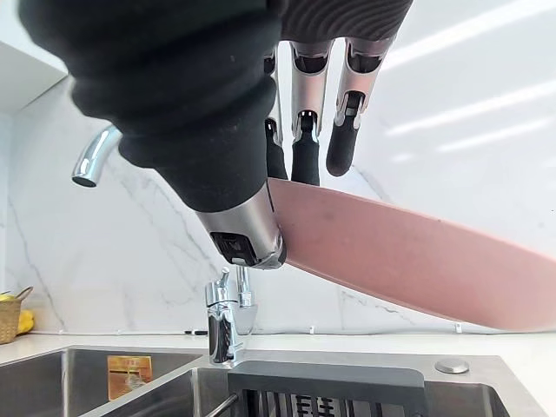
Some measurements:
[request] Tell me which of the surface at <388, 123> and the surface at <521, 283> sits nearer to the lens.
[reply] the surface at <521, 283>
[request] Compare the surface at <176, 252> with the surface at <541, 121>: which one is closer to the camera?
[reply] the surface at <541, 121>
[request] Need depth of the surface at <303, 331> from the camera.
[reply] 44.0 cm
[request] Distance of the surface at <541, 121> relative to the surface at <388, 123>?
[reply] 20.8 cm
[request] More than 5 cm between the camera and the surface at <238, 244>?
[reply] yes
[request] 6 cm — is the surface at <513, 310> closer than that to the camera?
[reply] no
